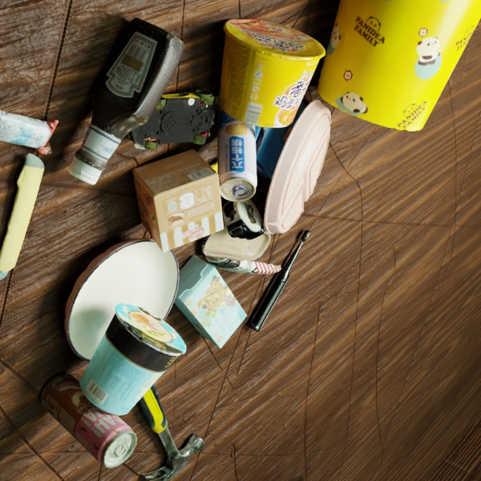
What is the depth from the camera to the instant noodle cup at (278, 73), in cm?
92.6
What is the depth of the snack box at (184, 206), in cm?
91.6
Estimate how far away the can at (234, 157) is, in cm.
94.3
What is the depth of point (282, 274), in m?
1.26
